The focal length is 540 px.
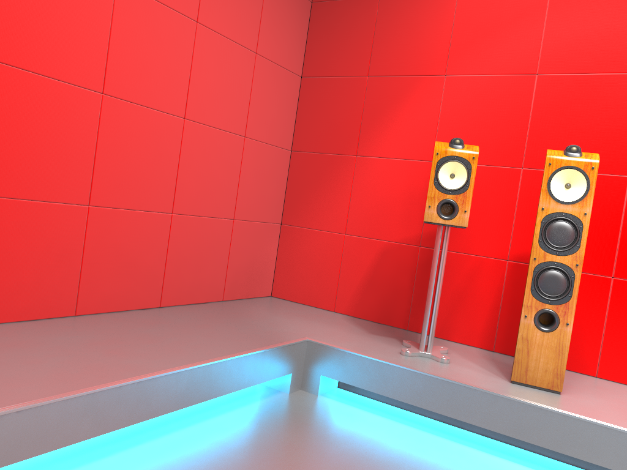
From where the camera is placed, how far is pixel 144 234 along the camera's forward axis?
8.88ft

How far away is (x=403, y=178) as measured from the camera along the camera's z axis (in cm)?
325

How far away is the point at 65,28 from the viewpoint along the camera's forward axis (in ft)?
7.25

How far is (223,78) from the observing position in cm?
303

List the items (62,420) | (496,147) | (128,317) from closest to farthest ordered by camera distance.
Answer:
(62,420)
(128,317)
(496,147)

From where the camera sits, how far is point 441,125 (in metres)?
3.13

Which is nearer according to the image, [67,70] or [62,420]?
[62,420]

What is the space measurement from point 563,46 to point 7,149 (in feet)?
8.70

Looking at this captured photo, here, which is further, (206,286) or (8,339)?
(206,286)

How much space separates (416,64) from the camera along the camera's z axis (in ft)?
10.6

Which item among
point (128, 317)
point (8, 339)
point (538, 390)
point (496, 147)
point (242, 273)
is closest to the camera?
point (8, 339)

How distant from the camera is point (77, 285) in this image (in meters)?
2.43

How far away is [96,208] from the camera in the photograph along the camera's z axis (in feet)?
8.05

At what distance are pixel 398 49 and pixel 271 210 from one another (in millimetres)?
1277

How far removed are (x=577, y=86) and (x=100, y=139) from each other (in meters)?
2.35

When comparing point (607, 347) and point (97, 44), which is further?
point (607, 347)

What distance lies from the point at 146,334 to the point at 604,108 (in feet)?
7.97

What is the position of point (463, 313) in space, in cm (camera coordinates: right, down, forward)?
(84, 44, 303)

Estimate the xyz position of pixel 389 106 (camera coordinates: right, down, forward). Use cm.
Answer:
(46, -78, 331)

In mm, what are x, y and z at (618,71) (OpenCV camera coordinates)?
(1504, -807, 2676)

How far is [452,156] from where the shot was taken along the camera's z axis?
2531mm

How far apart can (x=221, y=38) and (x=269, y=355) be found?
5.70ft

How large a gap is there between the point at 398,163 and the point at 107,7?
1766 millimetres
